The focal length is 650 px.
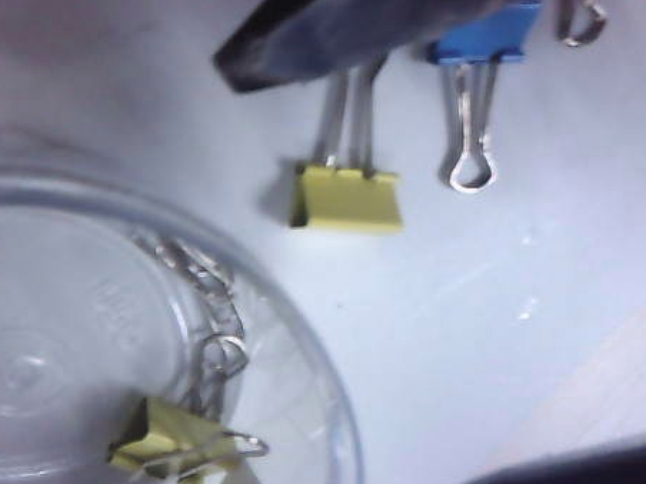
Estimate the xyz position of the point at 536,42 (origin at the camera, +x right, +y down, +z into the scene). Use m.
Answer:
(0.056, -0.053, 0.174)

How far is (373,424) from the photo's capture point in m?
0.178

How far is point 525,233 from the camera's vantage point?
0.186 metres

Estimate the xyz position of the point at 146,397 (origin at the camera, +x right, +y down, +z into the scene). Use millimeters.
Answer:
(-40, 35, 146)

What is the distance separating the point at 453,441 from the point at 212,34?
0.131m

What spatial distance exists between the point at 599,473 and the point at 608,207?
14.9 cm

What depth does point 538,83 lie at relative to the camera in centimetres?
17.7

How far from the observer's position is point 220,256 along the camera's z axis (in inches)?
5.93

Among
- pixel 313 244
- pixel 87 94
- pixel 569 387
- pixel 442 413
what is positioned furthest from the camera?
pixel 569 387

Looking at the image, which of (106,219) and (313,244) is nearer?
(106,219)

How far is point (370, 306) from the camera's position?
17.0cm

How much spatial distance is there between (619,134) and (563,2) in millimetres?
43

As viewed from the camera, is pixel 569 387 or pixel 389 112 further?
pixel 569 387

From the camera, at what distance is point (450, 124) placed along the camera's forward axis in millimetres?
168

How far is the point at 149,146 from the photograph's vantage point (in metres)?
0.139

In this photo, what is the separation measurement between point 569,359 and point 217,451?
0.374ft

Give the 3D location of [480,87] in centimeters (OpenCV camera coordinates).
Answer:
(4.1, -4.0, 16.9)

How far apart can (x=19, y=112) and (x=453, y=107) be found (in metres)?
0.101

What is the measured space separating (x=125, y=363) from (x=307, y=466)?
2.28 inches

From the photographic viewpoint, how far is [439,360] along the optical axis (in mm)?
183

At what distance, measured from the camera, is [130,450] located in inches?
5.59

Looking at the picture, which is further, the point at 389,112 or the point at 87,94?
the point at 389,112

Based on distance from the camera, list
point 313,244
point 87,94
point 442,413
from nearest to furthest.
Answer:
point 87,94
point 313,244
point 442,413
